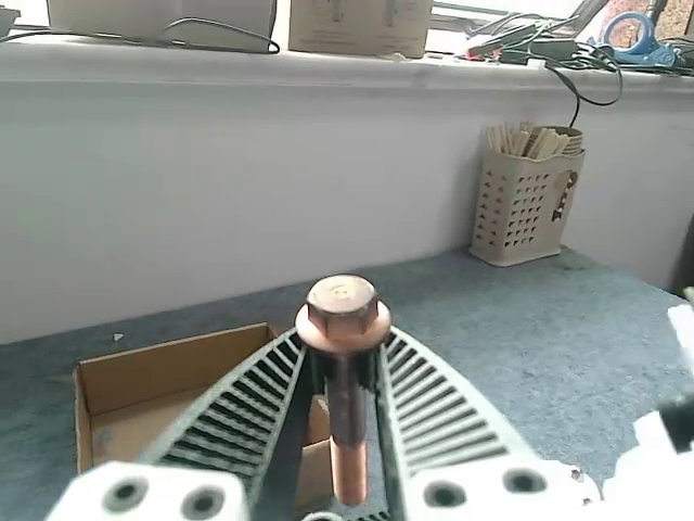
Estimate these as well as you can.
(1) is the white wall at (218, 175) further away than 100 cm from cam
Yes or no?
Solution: No
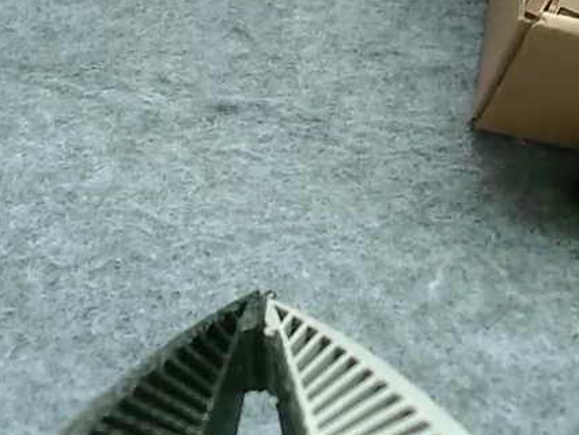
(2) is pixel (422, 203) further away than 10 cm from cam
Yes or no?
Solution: Yes
